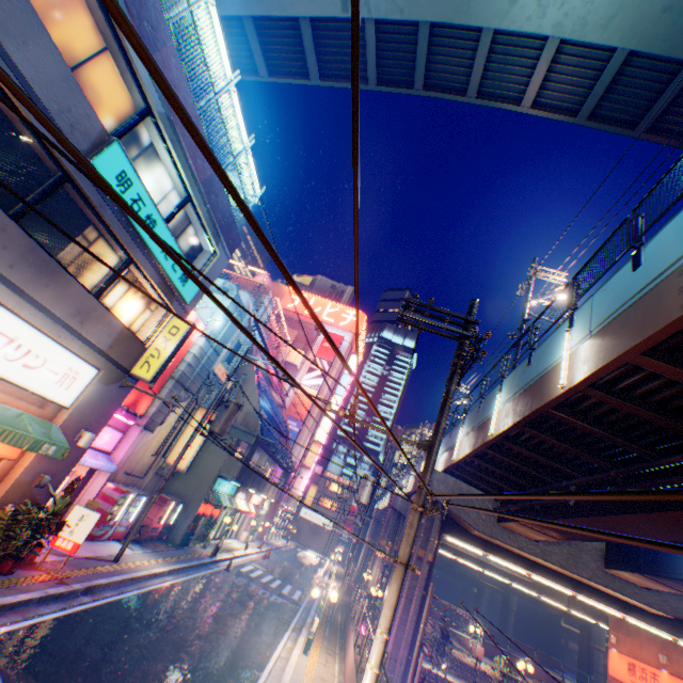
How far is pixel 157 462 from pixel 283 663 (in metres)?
10.9

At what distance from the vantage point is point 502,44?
1545cm

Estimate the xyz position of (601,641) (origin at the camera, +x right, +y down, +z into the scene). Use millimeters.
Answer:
(33553, 38789, 44094)

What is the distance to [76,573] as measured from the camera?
10.5 m

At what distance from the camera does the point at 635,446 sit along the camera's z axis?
9.41m

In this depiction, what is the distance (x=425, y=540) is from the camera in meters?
18.7

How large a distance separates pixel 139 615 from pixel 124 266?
10.5m

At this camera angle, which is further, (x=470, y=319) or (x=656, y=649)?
(x=656, y=649)

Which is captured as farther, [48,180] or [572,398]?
[572,398]

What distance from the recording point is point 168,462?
58.4ft

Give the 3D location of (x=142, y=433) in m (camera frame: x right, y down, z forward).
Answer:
(-9.29, 4.31, 15.94)

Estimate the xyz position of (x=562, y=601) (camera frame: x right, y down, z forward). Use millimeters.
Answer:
(18977, 22269, 29266)

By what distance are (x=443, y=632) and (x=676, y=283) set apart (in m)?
23.3

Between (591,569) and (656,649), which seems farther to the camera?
(656,649)

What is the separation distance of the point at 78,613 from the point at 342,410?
9295 mm

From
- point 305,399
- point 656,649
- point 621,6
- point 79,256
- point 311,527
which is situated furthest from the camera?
point 311,527

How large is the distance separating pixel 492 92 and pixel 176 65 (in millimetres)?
15178

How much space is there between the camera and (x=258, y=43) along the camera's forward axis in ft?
62.5

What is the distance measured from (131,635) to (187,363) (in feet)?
33.8

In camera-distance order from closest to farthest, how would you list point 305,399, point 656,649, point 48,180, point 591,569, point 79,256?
point 48,180 < point 79,256 < point 591,569 < point 656,649 < point 305,399

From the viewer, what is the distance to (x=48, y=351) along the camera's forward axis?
28.6 feet

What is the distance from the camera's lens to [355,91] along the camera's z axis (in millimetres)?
1619

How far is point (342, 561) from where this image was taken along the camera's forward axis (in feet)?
193
